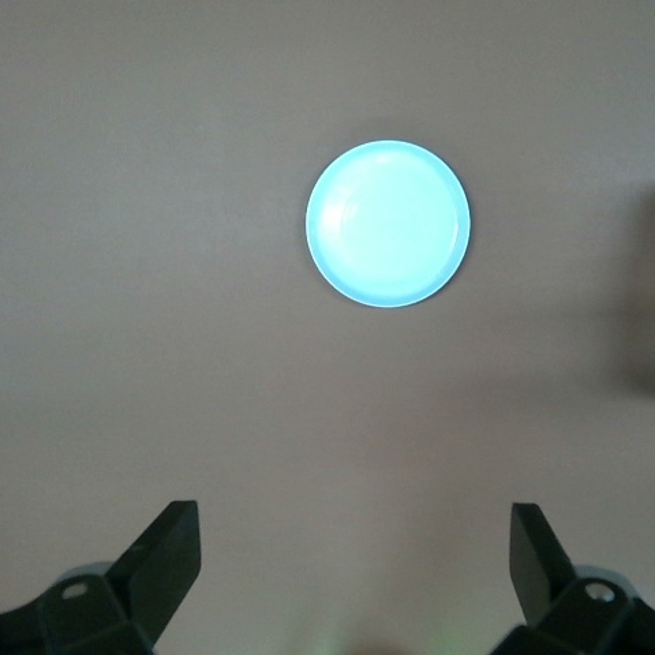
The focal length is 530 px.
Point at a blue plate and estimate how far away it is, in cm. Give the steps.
Position in the image: (388, 205)
Edges: (380, 307), (395, 141)
Span in the image = √((395 - 380)² + (307 - 141)²) = 167 px
Actual span ≈ 18.6 cm
Distance from the camera = focal length × actual span / span in the image = 530 × 18.6 / 167 = 59.0 cm
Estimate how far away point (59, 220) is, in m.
0.630
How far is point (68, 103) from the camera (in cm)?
60.8
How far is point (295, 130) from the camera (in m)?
0.602
